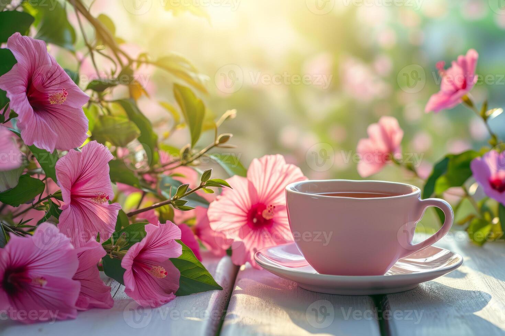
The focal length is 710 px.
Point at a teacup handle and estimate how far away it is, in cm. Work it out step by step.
Pixel: (440, 230)
Opposite edges: (403, 257), (445, 201)
Span in pixels = √((445 − 403)² + (257 − 201)²) = 70 px
Physical span ≈ 5.0 cm
Distance from the camera = focal length × physical span / span in pixels = 710 × 5.0 / 70 = 50.7 cm
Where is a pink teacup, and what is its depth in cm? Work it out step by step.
Pixel: (358, 224)
Opposite edges: (290, 224), (451, 225)
Span in pixels = √((451 − 290)² + (225 − 224)²) = 161 px
Physical span ≈ 11.3 cm
Distance from the camera = focal length × physical span / span in pixels = 710 × 11.3 / 161 = 49.8 cm
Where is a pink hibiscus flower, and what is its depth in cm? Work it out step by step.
Pixel: (255, 207)
Opposite edges: (232, 260), (281, 155)
Span in pixels = √((281 − 232)² + (260 − 155)²) = 116 px
Physical span ≈ 9.3 cm
Distance from the camera = focal length × physical span / span in pixels = 710 × 9.3 / 116 = 56.9 cm
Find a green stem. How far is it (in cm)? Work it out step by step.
Pixel: (164, 202)
Opposite edges: (127, 215), (203, 186)
Span in pixels = √((203 − 127)² + (215 − 186)²) = 81 px
Physical span ≈ 6.0 cm
Distance from the camera = focal length × physical span / span in pixels = 710 × 6.0 / 81 = 52.6 cm
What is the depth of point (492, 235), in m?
0.670
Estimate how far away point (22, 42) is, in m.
0.453
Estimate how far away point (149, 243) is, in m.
0.486
